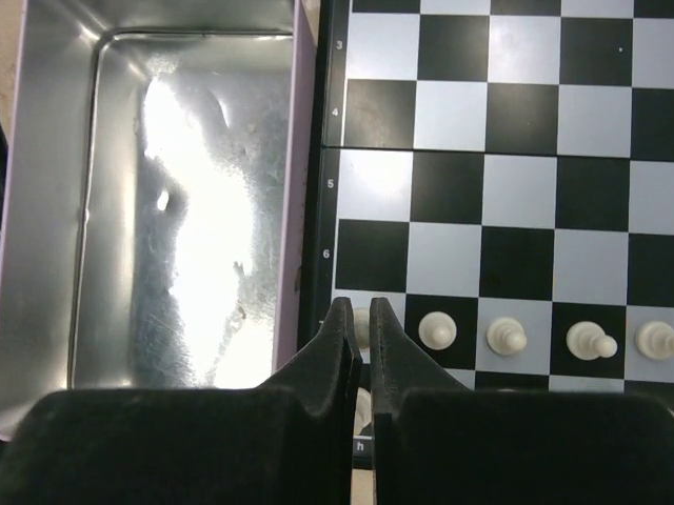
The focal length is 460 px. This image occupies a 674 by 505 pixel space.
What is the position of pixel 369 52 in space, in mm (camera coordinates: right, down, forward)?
(15, -91, 209)

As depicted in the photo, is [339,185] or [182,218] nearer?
[339,185]

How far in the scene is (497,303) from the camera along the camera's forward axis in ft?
0.634

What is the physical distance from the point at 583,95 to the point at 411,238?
99 mm

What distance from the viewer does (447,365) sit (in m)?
0.194

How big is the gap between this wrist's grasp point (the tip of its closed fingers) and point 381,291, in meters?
0.052

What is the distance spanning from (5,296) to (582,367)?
0.780 ft

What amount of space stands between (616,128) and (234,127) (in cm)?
17.6

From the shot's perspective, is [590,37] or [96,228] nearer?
[590,37]

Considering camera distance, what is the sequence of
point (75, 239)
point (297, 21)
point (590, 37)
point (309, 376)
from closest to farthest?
point (309, 376) → point (297, 21) → point (590, 37) → point (75, 239)

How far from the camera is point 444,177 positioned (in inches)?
7.88

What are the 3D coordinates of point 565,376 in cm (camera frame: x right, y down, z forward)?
(9.7, 5.3, 18.7)

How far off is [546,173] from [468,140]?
0.037m

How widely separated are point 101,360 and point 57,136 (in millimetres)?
107

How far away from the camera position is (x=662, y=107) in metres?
0.190

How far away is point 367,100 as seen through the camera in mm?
207

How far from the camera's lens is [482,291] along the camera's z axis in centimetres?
19.4

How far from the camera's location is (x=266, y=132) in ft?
0.738

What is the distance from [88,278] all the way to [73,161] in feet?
0.186

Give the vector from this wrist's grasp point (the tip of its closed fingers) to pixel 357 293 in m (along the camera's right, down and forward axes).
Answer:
(0.001, 0.000, 0.052)

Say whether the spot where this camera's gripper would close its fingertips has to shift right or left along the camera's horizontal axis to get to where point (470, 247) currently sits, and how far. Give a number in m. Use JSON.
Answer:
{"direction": "right", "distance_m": 0.050}

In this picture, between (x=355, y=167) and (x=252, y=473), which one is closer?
(x=252, y=473)

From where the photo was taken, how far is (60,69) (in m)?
0.216

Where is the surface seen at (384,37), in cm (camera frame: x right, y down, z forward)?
(2.2, -9.8, 20.8)

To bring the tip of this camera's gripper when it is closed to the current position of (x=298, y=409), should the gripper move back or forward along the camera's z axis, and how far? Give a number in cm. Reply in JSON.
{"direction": "back", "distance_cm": 11.2}

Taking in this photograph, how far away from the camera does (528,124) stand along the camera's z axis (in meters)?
0.197

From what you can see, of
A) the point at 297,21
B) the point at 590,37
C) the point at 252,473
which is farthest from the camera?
the point at 590,37
